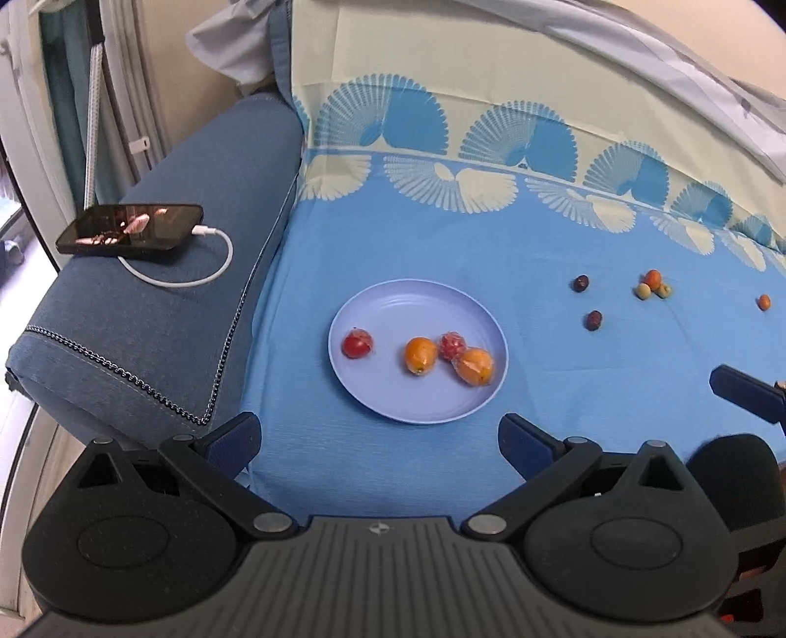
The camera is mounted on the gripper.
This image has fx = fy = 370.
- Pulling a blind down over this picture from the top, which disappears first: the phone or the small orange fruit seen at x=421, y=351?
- the phone
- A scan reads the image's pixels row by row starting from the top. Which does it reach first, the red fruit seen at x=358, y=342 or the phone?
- the phone
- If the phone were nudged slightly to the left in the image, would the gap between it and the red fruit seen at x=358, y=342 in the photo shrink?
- no
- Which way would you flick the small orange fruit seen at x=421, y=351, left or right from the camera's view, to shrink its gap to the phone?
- left
